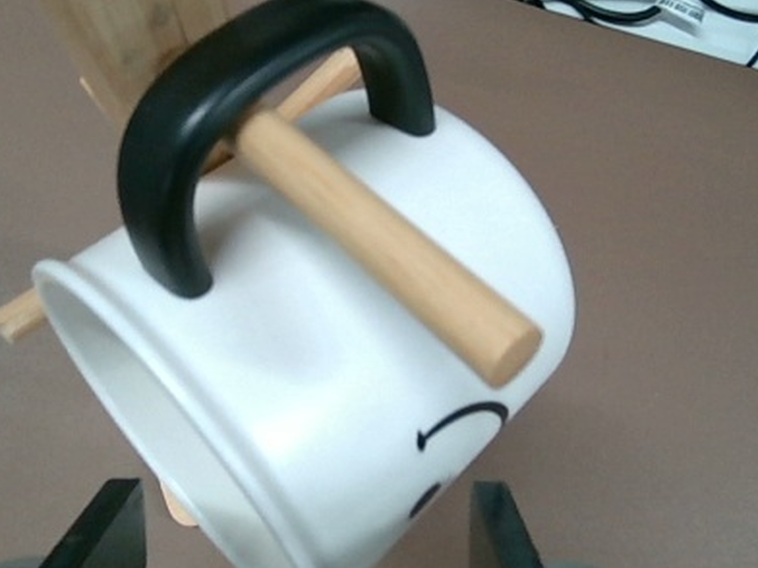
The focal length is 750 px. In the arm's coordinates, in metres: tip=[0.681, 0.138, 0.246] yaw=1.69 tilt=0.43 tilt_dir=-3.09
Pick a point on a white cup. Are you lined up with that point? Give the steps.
White cup: pixel (296, 408)
Going straight down, the gripper lands at: (305, 536)
Gap right in the image ≈ 0.001 m
Gap up in the image ≈ 0.021 m
Image right, in the arm's axes = (cos(yaw), sin(yaw)) = (cos(1.69), sin(1.69)) = (-0.119, 0.993)
Image up, in the arm's axes = (-sin(yaw), cos(yaw)) = (-0.993, -0.119)
Move = gap right · image right + gap up · image up = 0.001 · (-0.119, 0.993) + 0.021 · (-0.993, -0.119) = (-0.021, -0.002) m
Goal = tip + move = (0.681, 0.138) + (-0.021, -0.002) = (0.660, 0.136) m
Length of the move = √((-0.021)² + (-0.002)²) = 0.021 m
Lined up (within 0.02 m)? 0.021 ≥ 0.02, so no
